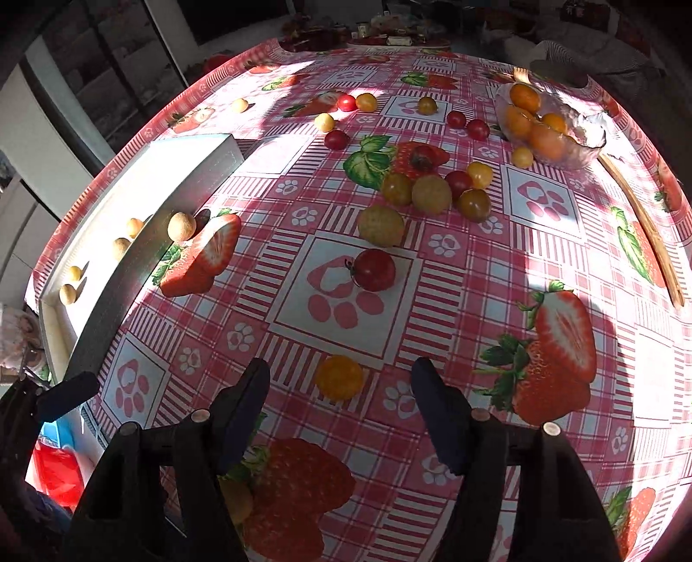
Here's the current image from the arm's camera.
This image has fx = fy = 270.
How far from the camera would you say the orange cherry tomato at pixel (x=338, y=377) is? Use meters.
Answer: around 0.114m
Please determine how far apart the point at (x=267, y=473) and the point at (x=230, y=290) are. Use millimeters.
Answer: around 114mm
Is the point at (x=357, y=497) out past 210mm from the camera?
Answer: no
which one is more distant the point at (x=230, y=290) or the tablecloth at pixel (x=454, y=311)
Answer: the point at (x=230, y=290)
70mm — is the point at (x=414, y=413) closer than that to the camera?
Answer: no
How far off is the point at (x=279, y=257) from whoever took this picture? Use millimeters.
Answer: around 169mm
